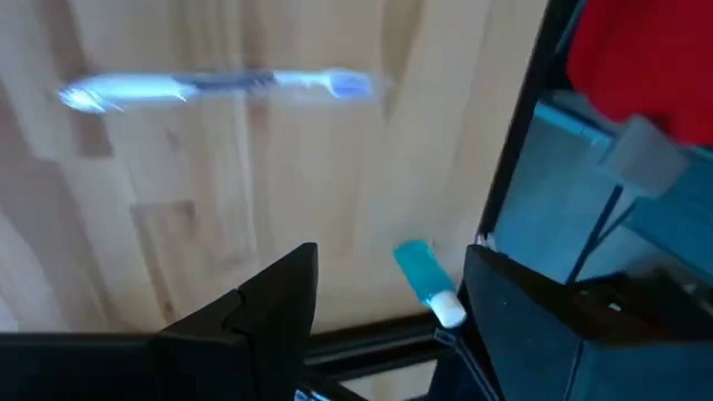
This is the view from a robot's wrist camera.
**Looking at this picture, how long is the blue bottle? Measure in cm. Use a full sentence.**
In the real world, the longest dimension of the blue bottle is about 9.2 cm.

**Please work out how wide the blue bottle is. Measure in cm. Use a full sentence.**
The blue bottle is roughly 3.2 cm across.

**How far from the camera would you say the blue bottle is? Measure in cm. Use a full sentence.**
The blue bottle is at a depth of 31.8 cm.

